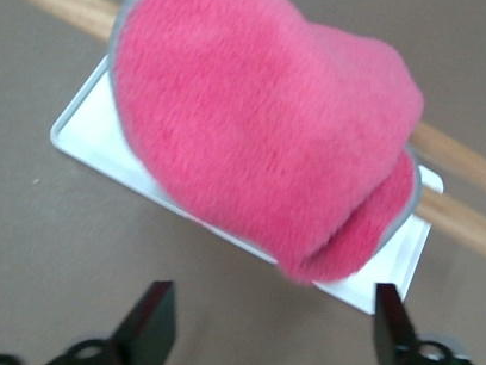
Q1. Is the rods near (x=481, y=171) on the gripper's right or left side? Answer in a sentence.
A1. The side of the gripper that the rods near (x=481, y=171) is on is the right.

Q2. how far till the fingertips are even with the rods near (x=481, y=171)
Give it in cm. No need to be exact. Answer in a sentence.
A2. The gripper's remaining advance to be level with the rods near (x=481, y=171) is 6 cm.

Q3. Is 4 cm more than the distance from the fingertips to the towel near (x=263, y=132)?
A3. nope

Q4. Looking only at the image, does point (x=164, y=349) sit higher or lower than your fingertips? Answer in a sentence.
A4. In the image, point (x=164, y=349) appears lower than the fingertips.

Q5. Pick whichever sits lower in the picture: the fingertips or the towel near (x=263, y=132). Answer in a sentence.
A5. In the picture, the fingertips appear lower than the towel near (x=263, y=132).

